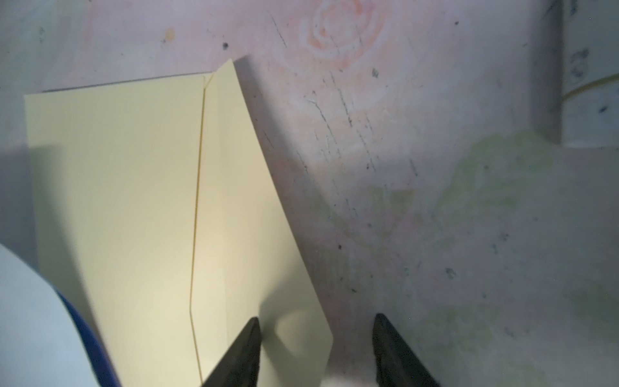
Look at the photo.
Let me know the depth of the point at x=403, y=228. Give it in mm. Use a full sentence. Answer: The point at x=403, y=228 is at a depth of 96 mm.
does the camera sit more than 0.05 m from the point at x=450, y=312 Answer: Yes.
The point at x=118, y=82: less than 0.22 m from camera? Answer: Yes.
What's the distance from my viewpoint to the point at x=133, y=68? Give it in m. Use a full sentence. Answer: Looking through the camera, the point at x=133, y=68 is about 0.117 m away.
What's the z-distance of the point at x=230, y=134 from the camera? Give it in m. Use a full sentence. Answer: The camera is separated from the point at x=230, y=134 by 0.107 m.
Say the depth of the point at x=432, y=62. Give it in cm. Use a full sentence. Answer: The point at x=432, y=62 sits 9.4 cm from the camera.
